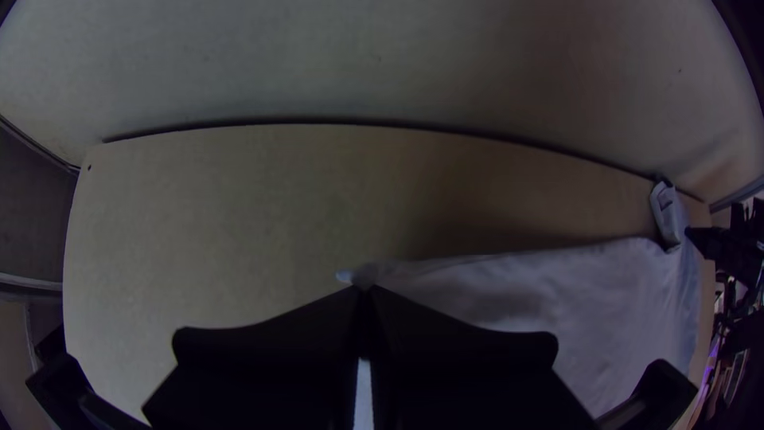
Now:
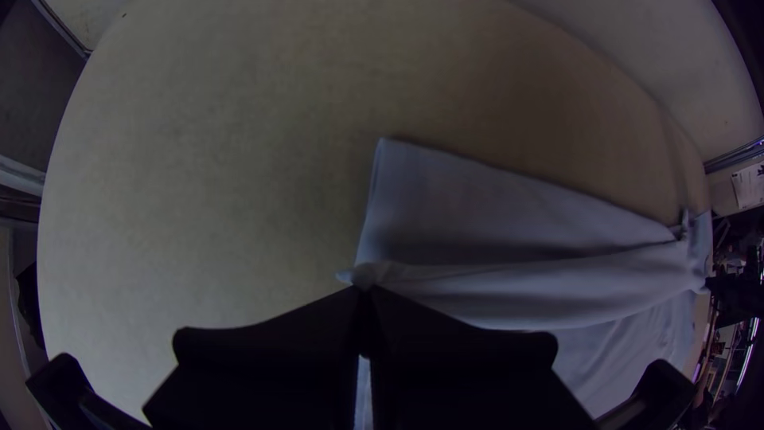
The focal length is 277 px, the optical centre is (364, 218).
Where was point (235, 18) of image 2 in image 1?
[189, 230]
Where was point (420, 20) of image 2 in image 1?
[386, 227]
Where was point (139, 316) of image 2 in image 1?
out of view
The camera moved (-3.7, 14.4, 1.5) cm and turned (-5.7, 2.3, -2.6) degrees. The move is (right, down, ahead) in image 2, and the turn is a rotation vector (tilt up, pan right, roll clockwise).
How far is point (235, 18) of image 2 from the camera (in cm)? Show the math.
Match in image 1: (189, 230)
Lens distortion: too large to triangulate
Estimated depth ≈ 15.6 cm
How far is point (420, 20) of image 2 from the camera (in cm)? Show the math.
Match in image 1: (386, 227)
Lens distortion: too large to triangulate
Estimated depth ≈ 17.2 cm
